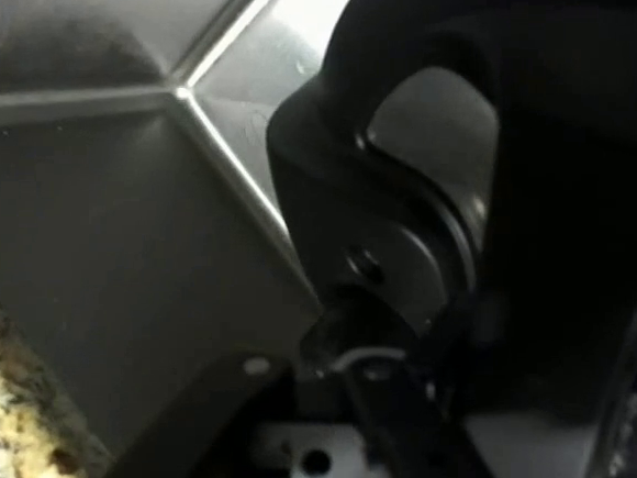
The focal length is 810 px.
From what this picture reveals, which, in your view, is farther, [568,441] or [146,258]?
[146,258]

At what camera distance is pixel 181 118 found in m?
0.340

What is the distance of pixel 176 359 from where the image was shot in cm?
25.6

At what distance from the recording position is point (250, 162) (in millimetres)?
337

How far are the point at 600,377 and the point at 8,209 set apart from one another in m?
0.185

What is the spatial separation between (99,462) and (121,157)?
0.415 ft

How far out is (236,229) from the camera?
0.325 meters

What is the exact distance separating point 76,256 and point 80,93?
0.071 metres

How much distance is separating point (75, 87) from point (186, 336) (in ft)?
0.328

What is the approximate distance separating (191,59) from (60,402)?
16.6 centimetres

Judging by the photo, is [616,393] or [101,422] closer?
[616,393]

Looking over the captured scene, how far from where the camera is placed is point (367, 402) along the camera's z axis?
0.359 ft

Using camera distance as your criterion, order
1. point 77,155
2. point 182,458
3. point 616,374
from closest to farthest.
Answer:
point 182,458 → point 616,374 → point 77,155

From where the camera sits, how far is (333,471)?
0.118 meters

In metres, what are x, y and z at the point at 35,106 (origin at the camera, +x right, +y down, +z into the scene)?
(-0.096, -0.045, 0.277)

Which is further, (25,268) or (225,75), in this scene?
(225,75)

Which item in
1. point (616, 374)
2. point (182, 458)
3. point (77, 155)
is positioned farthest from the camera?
point (77, 155)

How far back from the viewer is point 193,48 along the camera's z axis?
0.328m

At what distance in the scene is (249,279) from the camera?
0.311m

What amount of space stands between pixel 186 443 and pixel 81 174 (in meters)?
0.190

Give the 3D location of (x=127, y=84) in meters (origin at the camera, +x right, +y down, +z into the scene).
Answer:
(-0.074, -0.060, 0.316)

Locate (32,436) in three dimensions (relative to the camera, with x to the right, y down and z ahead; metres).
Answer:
(-0.072, 0.050, 0.205)

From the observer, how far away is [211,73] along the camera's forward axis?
13.18 inches
